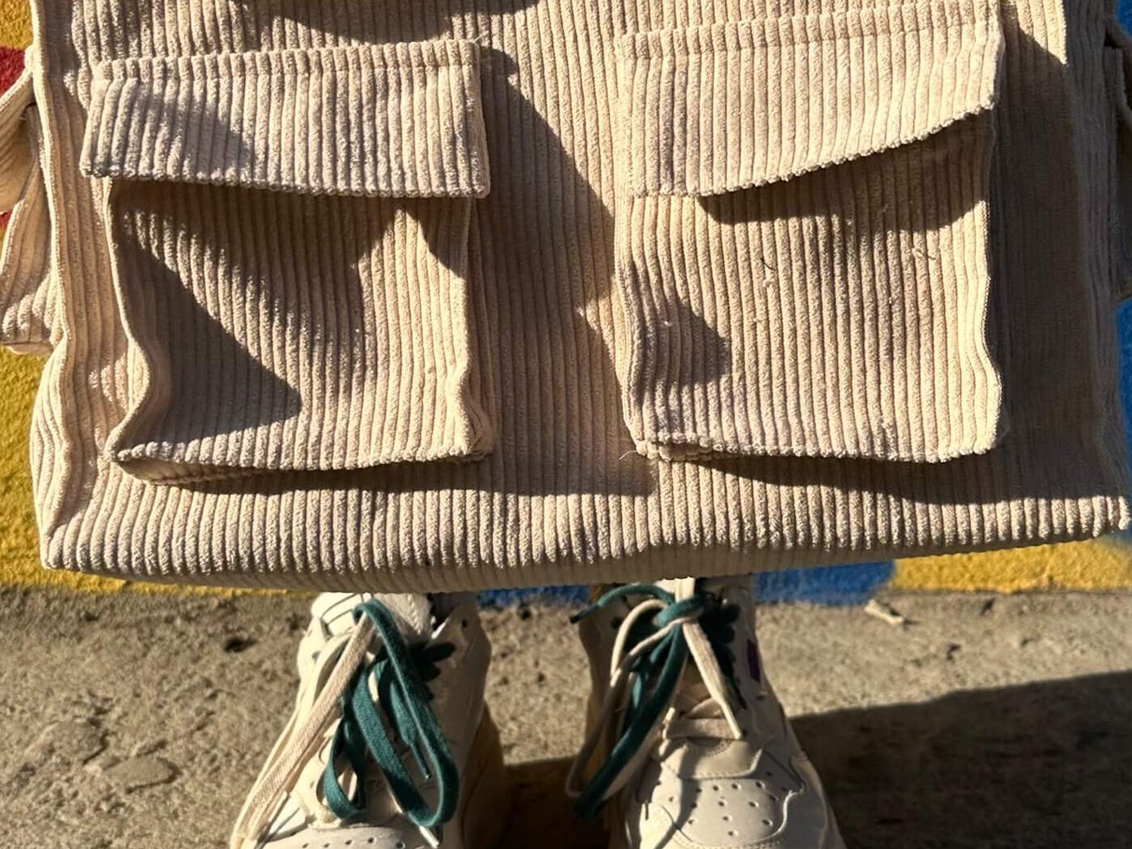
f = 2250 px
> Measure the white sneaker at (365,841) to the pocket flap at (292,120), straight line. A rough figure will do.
278 mm
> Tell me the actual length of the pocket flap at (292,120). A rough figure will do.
139 mm
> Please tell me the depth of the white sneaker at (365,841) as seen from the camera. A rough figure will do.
858 mm
